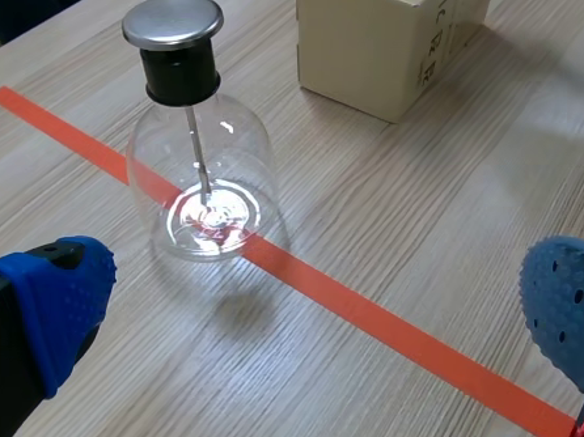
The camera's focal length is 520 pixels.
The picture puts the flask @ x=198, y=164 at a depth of 29.2 cm.
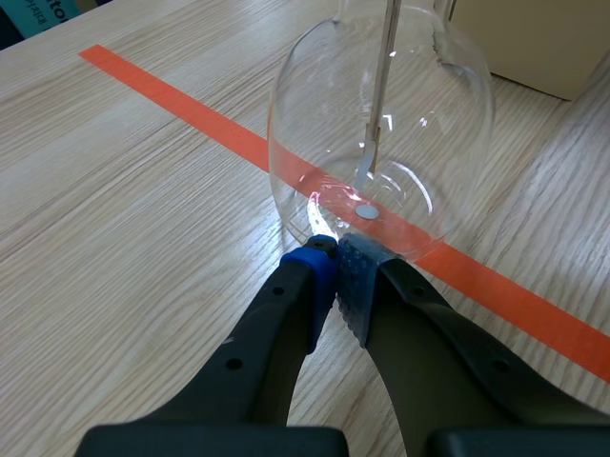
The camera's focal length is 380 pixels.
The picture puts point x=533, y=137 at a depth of 22.8 cm.
